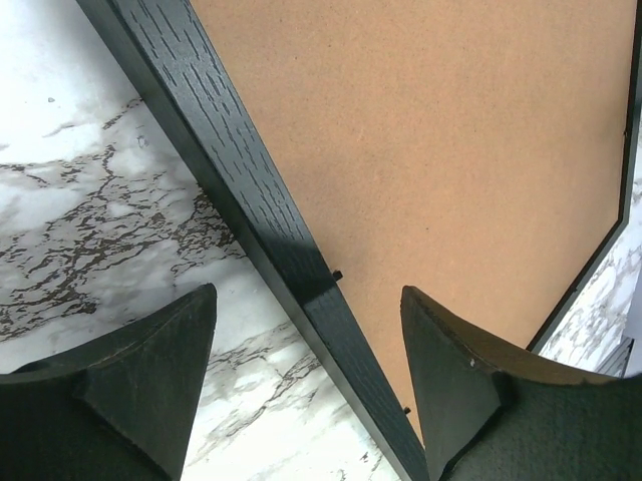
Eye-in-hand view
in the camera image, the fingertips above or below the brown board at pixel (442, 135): below
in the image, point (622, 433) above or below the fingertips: below
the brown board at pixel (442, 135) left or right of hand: right
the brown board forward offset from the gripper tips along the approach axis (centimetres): 8.4
